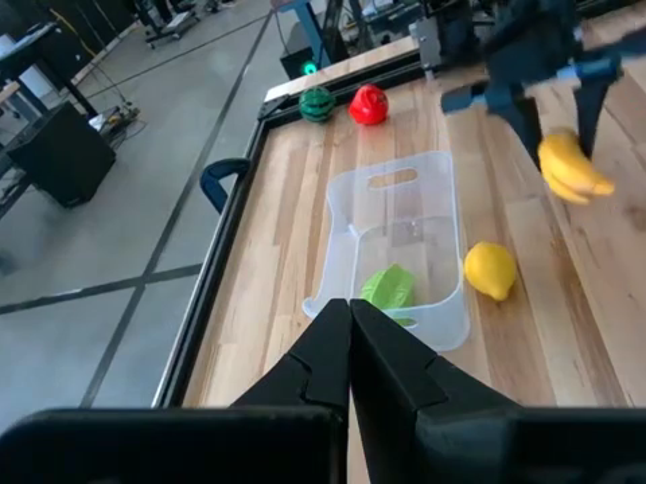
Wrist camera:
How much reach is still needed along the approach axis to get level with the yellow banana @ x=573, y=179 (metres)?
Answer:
Around 0.237 metres.
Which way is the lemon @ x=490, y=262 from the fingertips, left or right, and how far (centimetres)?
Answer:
Right by 14.7 centimetres.
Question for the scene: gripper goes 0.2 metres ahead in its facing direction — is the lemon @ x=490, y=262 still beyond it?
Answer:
Yes.
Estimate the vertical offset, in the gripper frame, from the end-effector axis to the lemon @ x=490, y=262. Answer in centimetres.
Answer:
Down by 9.3 centimetres.
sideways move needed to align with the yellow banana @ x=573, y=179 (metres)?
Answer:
Right by 0.189 metres.
